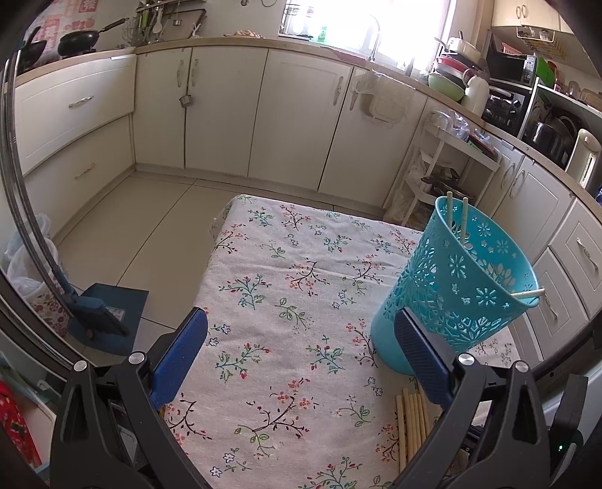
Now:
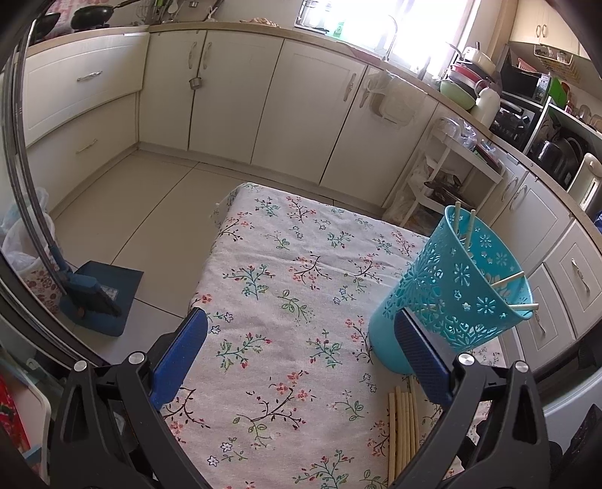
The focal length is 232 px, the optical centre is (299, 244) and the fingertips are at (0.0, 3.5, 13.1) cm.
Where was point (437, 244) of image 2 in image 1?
[430, 238]
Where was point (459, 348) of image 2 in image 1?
[464, 344]
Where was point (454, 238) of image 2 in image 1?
[446, 229]
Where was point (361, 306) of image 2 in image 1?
[362, 308]
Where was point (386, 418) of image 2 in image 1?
[395, 421]
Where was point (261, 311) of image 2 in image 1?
[258, 321]
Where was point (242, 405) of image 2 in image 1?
[243, 416]
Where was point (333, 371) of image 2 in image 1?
[336, 377]
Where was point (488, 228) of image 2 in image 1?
[486, 217]
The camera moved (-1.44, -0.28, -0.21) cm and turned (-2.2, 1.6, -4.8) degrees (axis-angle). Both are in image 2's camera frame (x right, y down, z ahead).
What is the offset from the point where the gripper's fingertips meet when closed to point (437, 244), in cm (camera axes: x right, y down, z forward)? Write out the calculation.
Same point in image 1: (430, 238)
Lens distortion: too large to triangulate
Estimated depth ~ 16.3 cm
Right of the camera ~ 11.1 cm
Down from the camera ~ 0.0 cm
Offset = (right, down, depth) - fingertips = (11.1, 0.0, 16.3) - (0.0, 3.5, 13.1) = (11.1, -3.5, 3.2) cm
Between the fingers? no
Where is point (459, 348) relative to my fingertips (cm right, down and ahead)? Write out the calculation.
Same point in image 1: (464, 344)
Lens distortion: too large to triangulate
Estimated depth ~ 14.9 cm
Right of the camera ~ 13.8 cm
Down from the camera ~ 9.0 cm
Offset = (right, down, depth) - fingertips = (13.8, 9.0, 14.9) - (0.0, 3.5, 13.1) = (13.8, 5.5, 1.8) cm
Between the fingers? no
